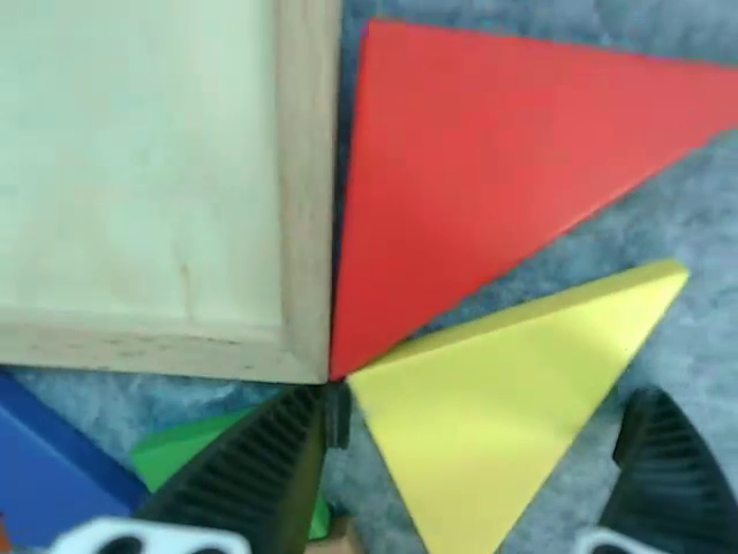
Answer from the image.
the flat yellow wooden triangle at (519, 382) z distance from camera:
11 centimeters
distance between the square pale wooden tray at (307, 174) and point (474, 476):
8 centimeters
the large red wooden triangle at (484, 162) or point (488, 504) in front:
The large red wooden triangle at (484, 162)
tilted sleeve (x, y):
Can't see any tilted sleeve
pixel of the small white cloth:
Not in this picture
